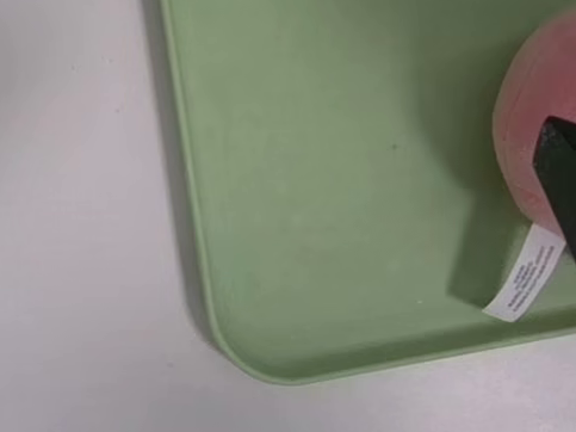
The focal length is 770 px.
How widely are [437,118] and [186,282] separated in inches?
4.95

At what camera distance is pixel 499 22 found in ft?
1.10

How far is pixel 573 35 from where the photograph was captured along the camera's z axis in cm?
27.6

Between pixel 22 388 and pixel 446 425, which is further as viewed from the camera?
pixel 446 425

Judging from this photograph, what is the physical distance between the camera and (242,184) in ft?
1.04

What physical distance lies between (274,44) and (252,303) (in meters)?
0.11

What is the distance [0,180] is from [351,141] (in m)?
0.14

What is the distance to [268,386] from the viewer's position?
324 millimetres

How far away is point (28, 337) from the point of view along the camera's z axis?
0.30 m

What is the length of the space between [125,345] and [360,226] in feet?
0.36

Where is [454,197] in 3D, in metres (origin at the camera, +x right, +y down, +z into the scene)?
(0.069, -0.008, 0.335)

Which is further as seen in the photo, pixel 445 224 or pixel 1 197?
pixel 445 224

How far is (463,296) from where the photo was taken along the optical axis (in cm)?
33.7

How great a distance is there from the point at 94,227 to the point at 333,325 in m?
0.11

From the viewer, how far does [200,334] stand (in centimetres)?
31.7

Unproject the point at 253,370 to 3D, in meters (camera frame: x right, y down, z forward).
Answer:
(-0.015, 0.061, 0.314)

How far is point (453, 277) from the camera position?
0.34m

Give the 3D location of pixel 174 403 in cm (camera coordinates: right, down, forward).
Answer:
(-4.7, 7.6, 31.6)

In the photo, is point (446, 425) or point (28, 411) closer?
point (28, 411)

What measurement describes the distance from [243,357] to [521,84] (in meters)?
0.15

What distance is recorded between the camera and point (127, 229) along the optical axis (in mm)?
309
